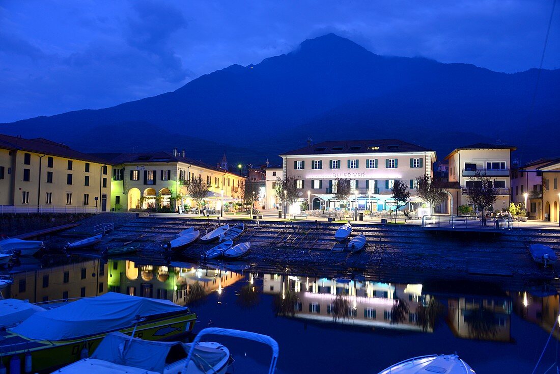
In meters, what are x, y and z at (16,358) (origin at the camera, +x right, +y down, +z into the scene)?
(-6.04, 3.94, 8.88)

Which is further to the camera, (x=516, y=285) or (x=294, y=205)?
(x=294, y=205)

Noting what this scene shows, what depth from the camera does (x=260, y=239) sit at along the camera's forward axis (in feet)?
114

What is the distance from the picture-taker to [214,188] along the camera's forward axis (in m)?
66.4

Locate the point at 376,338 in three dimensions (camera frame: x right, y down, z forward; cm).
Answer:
(342, 534, 1365)

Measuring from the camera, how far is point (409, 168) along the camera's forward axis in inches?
1930

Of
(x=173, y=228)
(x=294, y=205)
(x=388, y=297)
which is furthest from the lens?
(x=294, y=205)

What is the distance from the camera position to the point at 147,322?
1164cm

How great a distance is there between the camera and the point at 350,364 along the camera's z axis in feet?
37.3

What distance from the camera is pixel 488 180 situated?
42.7m

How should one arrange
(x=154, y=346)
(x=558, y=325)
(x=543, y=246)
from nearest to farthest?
(x=154, y=346) < (x=558, y=325) < (x=543, y=246)

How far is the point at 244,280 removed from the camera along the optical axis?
23.7 m

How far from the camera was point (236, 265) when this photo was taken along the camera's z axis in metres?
29.3

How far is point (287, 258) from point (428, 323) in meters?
16.2

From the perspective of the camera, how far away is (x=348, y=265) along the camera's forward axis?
2892cm

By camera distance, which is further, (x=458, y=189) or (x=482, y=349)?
(x=458, y=189)

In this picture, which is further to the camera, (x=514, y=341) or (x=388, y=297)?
(x=388, y=297)

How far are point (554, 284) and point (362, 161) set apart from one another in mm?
29830

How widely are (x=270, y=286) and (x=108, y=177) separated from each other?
4186cm

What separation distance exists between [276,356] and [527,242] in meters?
28.8

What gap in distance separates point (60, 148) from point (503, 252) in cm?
5391

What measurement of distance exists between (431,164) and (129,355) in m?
49.1

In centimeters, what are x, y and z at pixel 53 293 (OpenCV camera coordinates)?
(-1166, 547, 1997)
